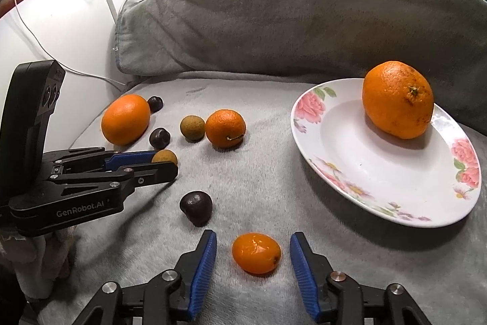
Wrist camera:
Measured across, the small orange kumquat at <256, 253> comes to three centimetres.
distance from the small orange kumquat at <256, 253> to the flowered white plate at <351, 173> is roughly nine centimetres
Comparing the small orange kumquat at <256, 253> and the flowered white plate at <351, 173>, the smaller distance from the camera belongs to the small orange kumquat.
